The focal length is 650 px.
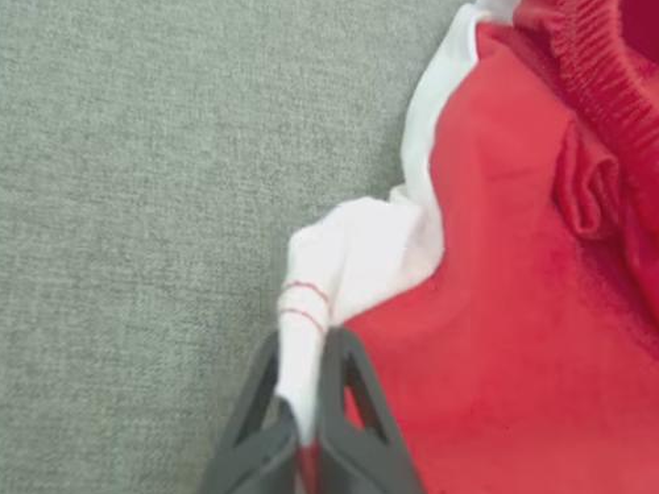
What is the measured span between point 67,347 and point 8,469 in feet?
0.078

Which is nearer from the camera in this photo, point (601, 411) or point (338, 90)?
point (601, 411)

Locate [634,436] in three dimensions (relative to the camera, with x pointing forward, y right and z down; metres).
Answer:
(0.146, 0.068, 0.043)

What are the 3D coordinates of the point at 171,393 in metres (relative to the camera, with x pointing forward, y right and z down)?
(0.119, -0.030, 0.028)

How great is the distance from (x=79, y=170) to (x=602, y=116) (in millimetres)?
119

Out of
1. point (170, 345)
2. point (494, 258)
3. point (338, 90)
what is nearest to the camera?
point (170, 345)

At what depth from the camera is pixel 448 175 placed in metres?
0.142

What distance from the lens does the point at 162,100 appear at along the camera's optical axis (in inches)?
6.25

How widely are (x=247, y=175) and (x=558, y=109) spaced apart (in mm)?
76

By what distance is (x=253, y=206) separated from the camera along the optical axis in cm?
14.9

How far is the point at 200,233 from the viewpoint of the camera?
14.0 cm

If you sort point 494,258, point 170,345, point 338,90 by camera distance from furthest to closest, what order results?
point 338,90, point 494,258, point 170,345

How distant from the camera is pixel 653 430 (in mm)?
148

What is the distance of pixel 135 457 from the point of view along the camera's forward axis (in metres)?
0.111

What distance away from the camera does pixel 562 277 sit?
15.6 centimetres

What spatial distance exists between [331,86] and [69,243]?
0.284 ft

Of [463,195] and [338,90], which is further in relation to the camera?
[338,90]

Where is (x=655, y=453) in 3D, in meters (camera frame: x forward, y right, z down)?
(0.145, 0.072, 0.046)

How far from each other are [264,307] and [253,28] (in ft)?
0.301

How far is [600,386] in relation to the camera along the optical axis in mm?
150

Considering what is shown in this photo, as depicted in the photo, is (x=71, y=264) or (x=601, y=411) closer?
(x=71, y=264)

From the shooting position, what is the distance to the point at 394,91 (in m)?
0.190

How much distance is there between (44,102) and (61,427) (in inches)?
3.06
